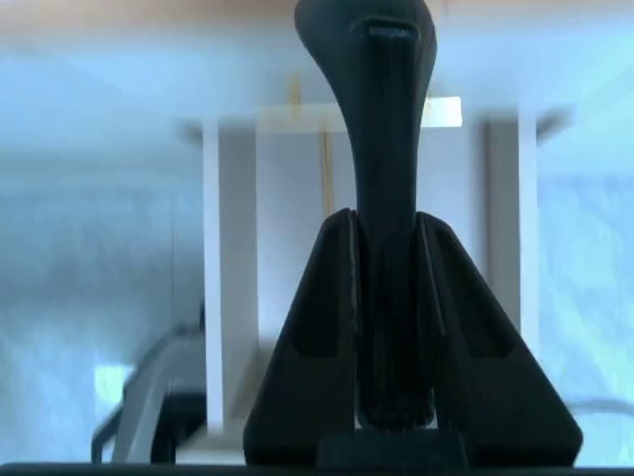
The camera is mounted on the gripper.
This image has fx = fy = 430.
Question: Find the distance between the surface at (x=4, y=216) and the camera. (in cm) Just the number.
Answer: 115.2

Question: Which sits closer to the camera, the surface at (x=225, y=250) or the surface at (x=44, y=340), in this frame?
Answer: surface at (x=225, y=250)

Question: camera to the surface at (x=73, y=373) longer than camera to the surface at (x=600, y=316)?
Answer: Yes.

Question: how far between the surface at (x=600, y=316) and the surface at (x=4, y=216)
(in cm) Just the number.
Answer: 144.9

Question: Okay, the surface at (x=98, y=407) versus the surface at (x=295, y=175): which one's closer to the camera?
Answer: surface at (x=295, y=175)

